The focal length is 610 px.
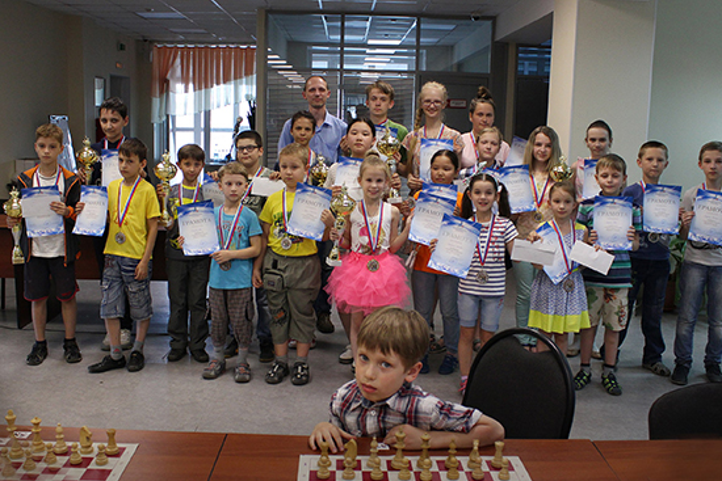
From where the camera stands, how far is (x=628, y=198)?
3.39 metres

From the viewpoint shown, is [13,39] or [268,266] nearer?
[268,266]

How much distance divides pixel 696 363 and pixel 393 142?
8.39 ft

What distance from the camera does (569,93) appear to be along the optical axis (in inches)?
239

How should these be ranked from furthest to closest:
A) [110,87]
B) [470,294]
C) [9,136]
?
[110,87]
[9,136]
[470,294]

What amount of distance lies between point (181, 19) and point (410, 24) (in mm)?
3761

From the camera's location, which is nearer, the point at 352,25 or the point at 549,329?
the point at 549,329

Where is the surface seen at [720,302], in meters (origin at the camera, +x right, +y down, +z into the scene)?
(2.17, 0.37, 3.62)

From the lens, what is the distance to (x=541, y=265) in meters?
3.40

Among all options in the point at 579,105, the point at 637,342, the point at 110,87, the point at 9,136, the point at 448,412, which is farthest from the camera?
the point at 110,87

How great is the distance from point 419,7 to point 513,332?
7711 mm

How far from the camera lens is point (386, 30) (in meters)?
9.32

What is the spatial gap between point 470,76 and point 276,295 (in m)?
6.71

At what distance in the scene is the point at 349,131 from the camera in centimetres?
370

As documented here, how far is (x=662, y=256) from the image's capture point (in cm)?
373

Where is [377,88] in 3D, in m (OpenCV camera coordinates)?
(0.11, -0.98, 3.89)

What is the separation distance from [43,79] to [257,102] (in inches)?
127

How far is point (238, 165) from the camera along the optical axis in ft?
11.4

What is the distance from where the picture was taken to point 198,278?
3.78 m

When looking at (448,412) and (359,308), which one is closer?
(448,412)

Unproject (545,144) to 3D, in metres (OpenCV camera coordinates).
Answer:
(1.12, -0.58, 3.66)

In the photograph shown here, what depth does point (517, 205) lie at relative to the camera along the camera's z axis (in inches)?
137

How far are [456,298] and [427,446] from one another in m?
2.32
